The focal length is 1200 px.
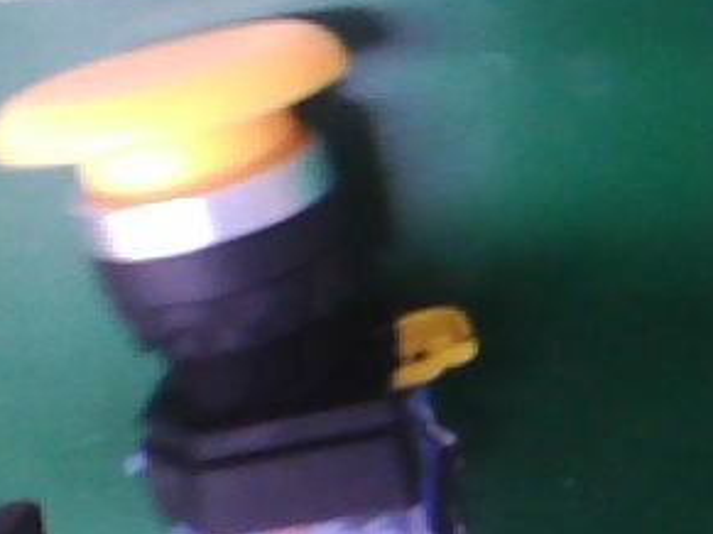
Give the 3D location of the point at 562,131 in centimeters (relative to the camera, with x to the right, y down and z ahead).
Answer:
(2.8, -1.8, 16.0)

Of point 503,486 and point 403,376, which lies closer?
point 403,376

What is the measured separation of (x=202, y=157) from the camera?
139 millimetres

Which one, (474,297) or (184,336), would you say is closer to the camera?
(184,336)

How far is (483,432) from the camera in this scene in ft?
0.563

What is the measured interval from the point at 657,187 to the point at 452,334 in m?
0.035

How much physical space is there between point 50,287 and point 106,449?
0.025 metres

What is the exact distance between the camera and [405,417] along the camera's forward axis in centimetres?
14.8

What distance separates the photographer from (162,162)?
0.455 ft

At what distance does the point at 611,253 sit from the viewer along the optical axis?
0.165 metres

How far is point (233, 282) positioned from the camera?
0.142 metres

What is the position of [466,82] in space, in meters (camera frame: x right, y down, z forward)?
(0.015, -0.025, 0.159)

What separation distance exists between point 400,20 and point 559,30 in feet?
0.069

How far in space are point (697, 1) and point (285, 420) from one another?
0.250 feet

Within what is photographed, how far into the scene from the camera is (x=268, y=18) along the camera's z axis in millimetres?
156

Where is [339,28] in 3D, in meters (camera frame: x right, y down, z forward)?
(-0.002, -0.031, 0.157)

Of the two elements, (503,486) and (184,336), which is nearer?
(184,336)

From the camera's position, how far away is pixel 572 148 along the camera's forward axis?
16.1 cm

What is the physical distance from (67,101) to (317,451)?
51mm

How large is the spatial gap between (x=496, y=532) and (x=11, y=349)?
7.5cm

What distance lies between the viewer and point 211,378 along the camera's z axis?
147mm
